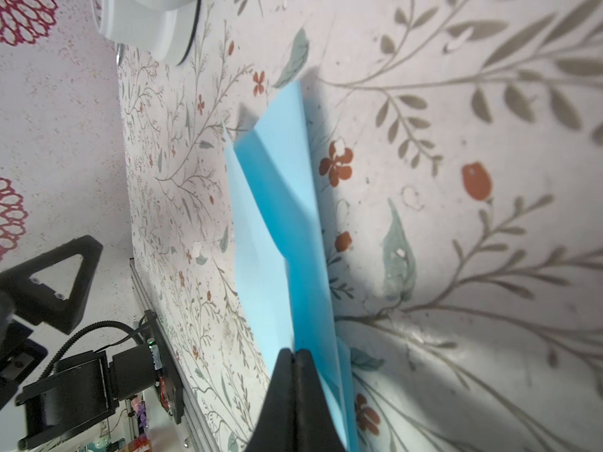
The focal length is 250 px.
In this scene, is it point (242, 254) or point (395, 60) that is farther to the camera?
point (242, 254)

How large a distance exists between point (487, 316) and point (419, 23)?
7.8 cm

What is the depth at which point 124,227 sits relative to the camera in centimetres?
60.3

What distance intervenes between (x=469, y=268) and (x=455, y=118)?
0.126 ft

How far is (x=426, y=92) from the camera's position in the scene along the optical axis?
0.072 meters

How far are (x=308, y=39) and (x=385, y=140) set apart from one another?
2.18 inches

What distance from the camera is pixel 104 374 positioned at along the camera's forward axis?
1.096ft

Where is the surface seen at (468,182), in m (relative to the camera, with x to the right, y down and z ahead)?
(0.044, -0.011, 0.067)

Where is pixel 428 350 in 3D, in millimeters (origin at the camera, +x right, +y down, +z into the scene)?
(40, 37, 82)

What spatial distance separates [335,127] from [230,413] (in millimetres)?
237

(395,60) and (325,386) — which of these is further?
(325,386)

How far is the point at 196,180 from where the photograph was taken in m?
0.219

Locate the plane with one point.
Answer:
[269, 234]

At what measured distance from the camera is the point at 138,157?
15.64 inches

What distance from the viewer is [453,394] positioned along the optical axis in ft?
0.255

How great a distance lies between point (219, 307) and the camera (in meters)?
0.212

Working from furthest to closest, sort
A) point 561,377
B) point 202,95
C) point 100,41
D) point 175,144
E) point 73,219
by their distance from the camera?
point 73,219
point 100,41
point 175,144
point 202,95
point 561,377

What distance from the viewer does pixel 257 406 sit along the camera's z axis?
179 millimetres
